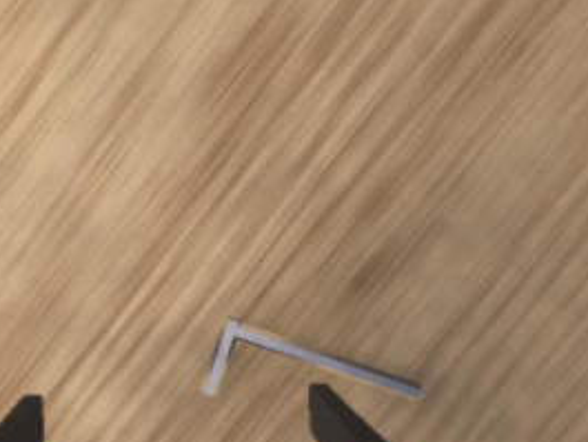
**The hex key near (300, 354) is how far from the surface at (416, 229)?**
5.7 centimetres

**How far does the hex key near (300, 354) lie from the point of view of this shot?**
18.2 centimetres

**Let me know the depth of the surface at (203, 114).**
17.9 centimetres

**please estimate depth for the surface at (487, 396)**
20.1 centimetres

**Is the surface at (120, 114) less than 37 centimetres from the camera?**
Yes

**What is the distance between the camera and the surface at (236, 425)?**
18.4 centimetres

